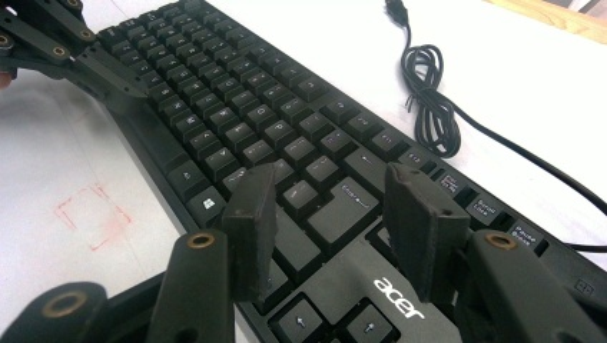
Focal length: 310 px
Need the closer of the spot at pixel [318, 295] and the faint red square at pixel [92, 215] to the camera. the spot at pixel [318, 295]
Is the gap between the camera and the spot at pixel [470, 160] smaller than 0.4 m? yes
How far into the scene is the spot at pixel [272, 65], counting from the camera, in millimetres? about 224 mm
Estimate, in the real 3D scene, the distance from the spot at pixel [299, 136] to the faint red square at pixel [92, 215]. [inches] about 5.1 in
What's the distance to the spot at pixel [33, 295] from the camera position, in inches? about 6.0 in
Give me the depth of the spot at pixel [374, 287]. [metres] about 0.132 m
